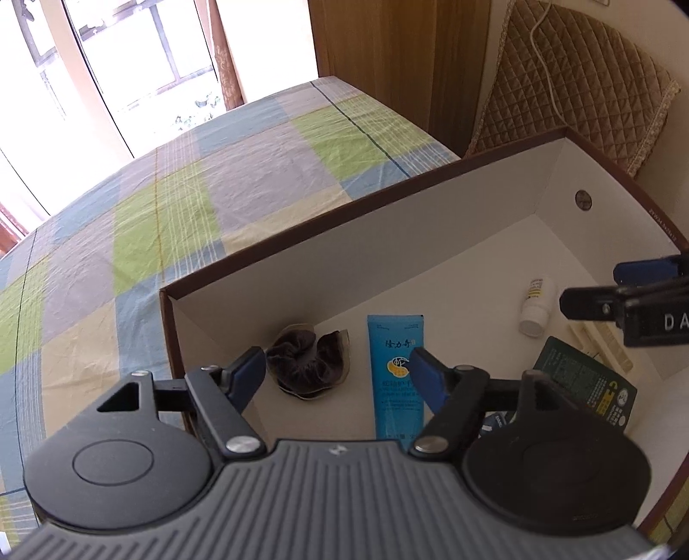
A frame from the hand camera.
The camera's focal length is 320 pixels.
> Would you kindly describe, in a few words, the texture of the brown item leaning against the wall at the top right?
Quilted, in a diamond pattern
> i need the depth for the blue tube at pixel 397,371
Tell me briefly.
About 221 mm from the camera.
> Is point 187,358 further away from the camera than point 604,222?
no
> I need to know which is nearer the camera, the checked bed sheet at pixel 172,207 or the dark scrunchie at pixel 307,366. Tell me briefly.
Looks like the dark scrunchie.
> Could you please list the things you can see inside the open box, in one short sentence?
The box holds a dark piece of bunched fabric, a blue tube, a small white bottle, a dark green packet and a cream-coloured item, along with something partly hidden by the gripper.
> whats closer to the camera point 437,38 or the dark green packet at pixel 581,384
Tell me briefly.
Pretty sure it's the dark green packet at pixel 581,384.
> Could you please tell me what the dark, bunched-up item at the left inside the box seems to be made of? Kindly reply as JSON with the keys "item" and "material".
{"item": "dark bunched-up item", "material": "soft fabric"}
